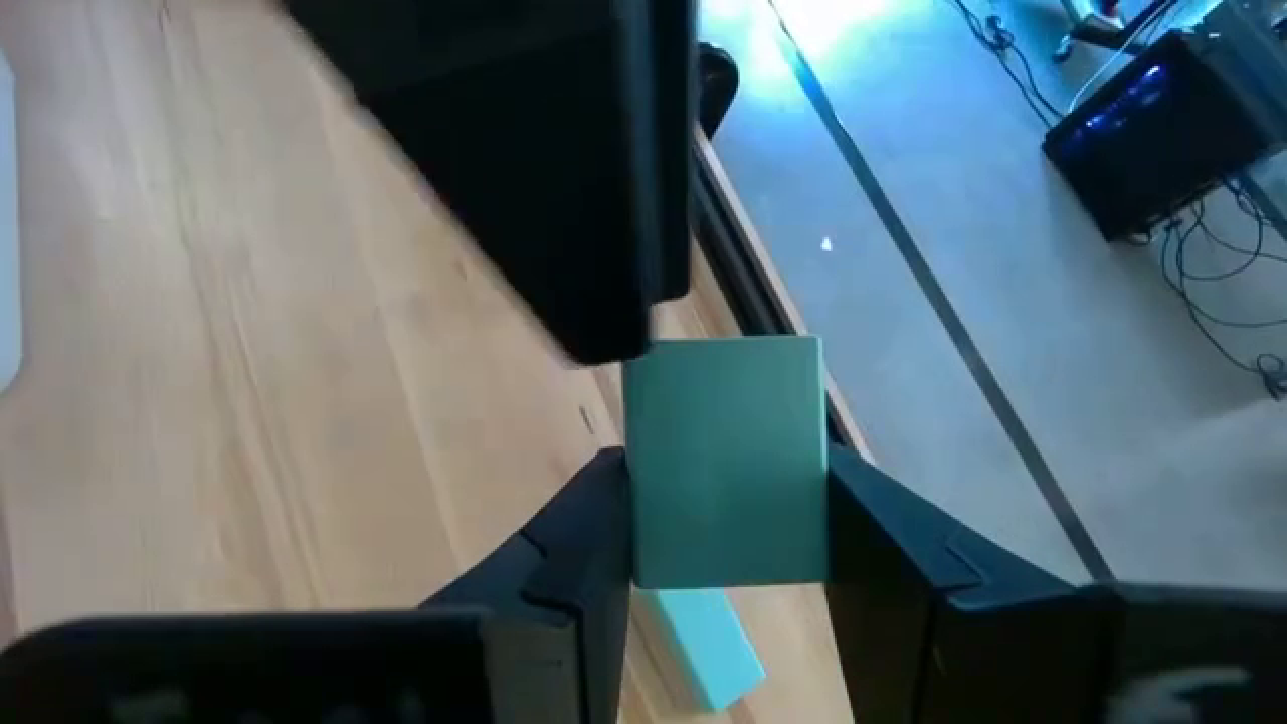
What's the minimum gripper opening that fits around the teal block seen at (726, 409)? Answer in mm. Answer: About 29 millimeters.
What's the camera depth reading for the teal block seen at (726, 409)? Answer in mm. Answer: 95 millimeters or so.
